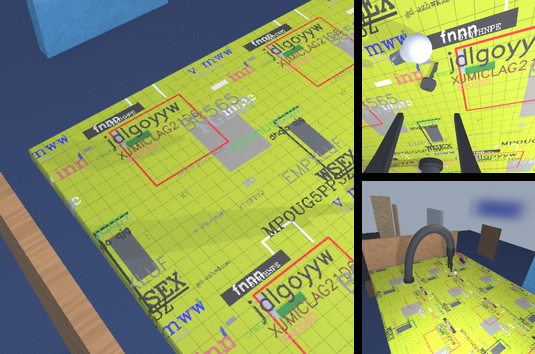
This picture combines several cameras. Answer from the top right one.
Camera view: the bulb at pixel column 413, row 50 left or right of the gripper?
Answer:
Left.
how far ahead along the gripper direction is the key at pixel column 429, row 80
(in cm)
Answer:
About 6.7 cm, forward only.
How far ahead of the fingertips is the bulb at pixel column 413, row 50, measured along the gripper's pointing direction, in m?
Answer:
About 0.037 m along the axis.
